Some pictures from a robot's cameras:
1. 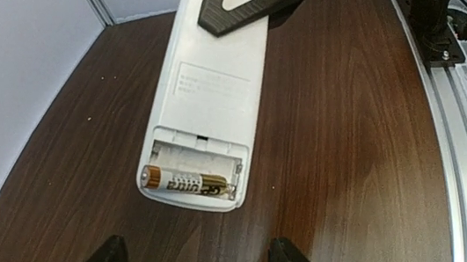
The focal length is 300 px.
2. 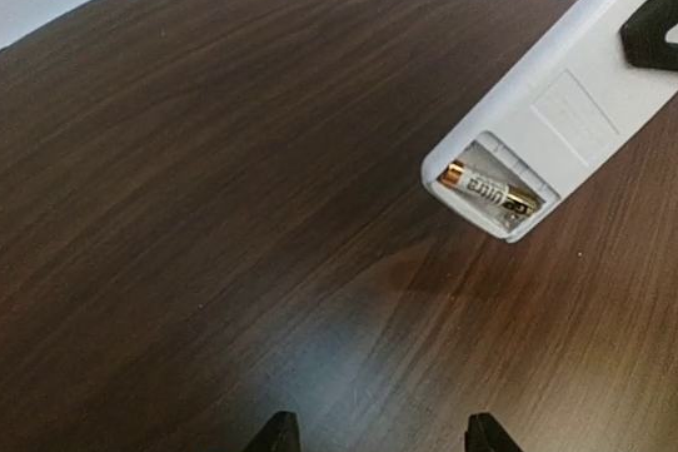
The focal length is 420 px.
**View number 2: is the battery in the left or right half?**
right

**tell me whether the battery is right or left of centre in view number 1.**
left

